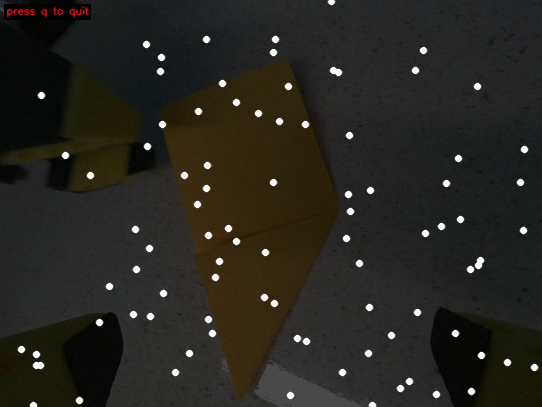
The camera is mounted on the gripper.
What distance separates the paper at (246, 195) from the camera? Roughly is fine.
23 cm.
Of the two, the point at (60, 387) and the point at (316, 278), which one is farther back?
The point at (316, 278).
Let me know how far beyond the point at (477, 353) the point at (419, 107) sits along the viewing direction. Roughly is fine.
12 cm.
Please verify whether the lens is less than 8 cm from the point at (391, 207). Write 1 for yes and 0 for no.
0
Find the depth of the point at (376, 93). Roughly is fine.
20 cm.
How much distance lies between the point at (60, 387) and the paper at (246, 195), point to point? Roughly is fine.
17 cm.
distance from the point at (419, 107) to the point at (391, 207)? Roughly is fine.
6 cm.
